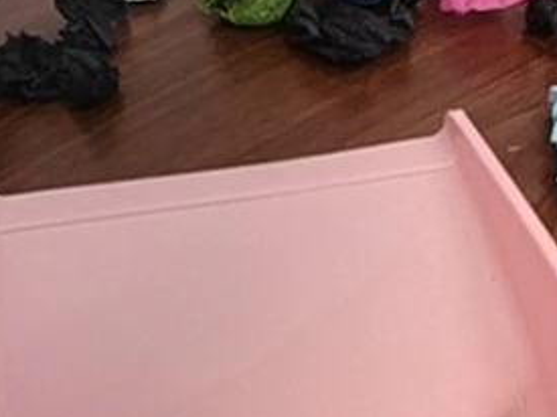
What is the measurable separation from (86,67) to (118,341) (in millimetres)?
107

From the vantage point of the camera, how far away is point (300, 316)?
158 millimetres

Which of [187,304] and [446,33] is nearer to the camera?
[187,304]

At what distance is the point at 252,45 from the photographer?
0.809 ft

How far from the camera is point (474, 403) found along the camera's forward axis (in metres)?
0.14

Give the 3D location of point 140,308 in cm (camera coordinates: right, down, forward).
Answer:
(-3.3, 2.4, 16.1)

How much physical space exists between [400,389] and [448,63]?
0.13m

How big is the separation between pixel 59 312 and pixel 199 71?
108 millimetres

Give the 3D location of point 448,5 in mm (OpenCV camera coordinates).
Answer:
(64, -79, 249)

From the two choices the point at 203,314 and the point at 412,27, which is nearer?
the point at 203,314

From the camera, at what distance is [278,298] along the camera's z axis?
162 millimetres

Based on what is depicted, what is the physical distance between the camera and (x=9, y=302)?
0.537 ft

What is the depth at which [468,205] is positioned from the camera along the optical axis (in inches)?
6.99

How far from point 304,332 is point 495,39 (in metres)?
0.15

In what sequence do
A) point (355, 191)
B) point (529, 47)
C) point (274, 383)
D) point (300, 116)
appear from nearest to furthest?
point (274, 383), point (355, 191), point (300, 116), point (529, 47)

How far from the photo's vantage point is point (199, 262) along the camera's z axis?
0.561ft

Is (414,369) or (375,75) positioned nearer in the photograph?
(414,369)

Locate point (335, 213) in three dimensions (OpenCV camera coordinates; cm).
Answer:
(1.5, 0.1, 18.1)

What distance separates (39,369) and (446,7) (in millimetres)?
195

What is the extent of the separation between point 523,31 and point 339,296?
151 mm

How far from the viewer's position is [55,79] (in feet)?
0.74

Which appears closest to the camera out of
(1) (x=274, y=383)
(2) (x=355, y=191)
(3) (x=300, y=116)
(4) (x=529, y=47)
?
(1) (x=274, y=383)

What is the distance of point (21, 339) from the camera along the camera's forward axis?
156 millimetres
